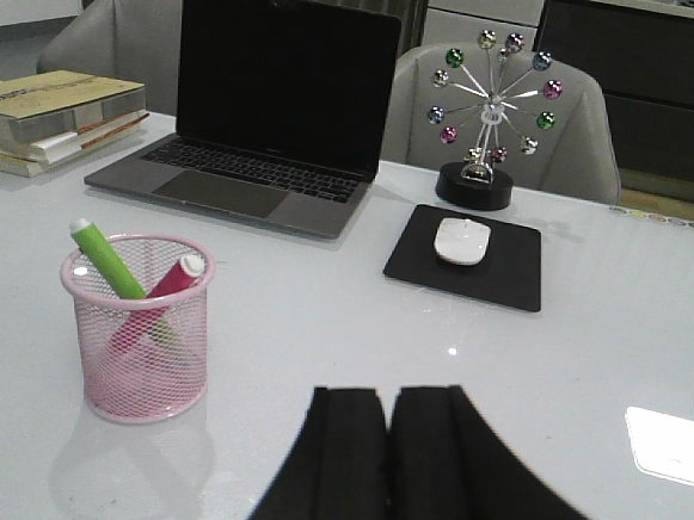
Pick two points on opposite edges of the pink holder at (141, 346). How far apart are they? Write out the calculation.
Actual span ≈ 12.6 cm
Opposite edges: (137, 235), (137, 422)
Span in pixels = 422 - 235 = 187 px
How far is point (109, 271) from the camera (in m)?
0.381
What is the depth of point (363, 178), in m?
0.803
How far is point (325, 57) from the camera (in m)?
0.780
